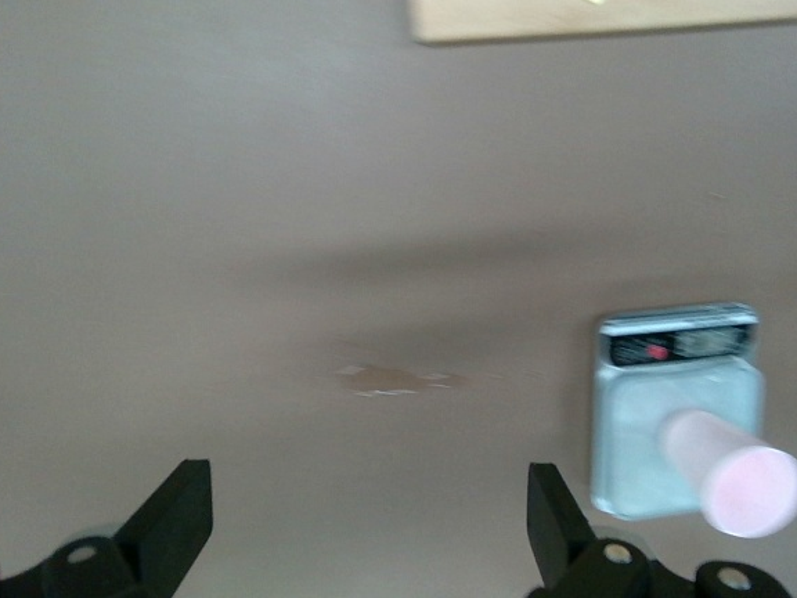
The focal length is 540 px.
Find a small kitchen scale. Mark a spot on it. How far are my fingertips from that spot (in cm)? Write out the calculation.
Where the fingertips would meet: pixel (371, 474), depth: about 16.4 cm
Small kitchen scale: pixel (670, 361), depth: about 48.0 cm
Ahead = object depth - fingertip depth = 48.0 - 16.4 = 31.6 cm
Right of the fingertips: about 24.9 cm
Down from the fingertips: about 1.9 cm
Total distance = sqrt(ahead^2 + right^2 + down^2) = sqrt(31.6^2 + 24.9^2 + 1.9^2) = 40.3 cm
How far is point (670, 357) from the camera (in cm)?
48.0
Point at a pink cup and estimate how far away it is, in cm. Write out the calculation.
Location: (750, 486)
Edge pixels: (706, 518), (749, 434)
Size in pixels = sqrt((749 - 706)^2 + (518 - 434)^2) = 94 px
Physical size: about 7.1 cm
Distance = focal length * physical size / size in pixels = 540 * 7.1 / 94 = 40.8 cm
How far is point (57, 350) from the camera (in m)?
0.45
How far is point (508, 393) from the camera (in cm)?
49.9
